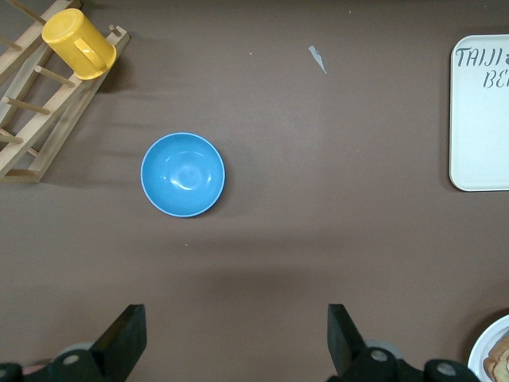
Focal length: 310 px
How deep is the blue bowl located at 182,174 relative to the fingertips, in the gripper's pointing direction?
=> 37.5 centimeters
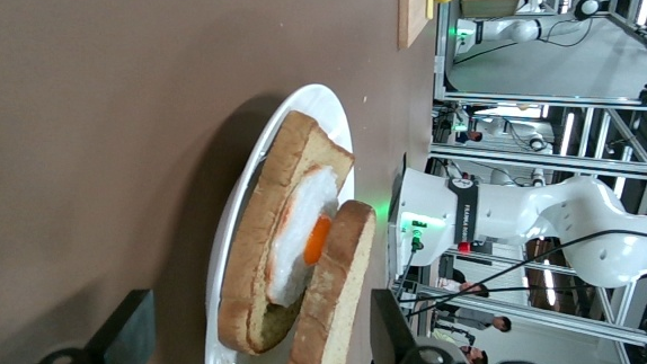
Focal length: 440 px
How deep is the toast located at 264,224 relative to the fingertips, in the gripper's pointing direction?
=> 6.7 centimeters
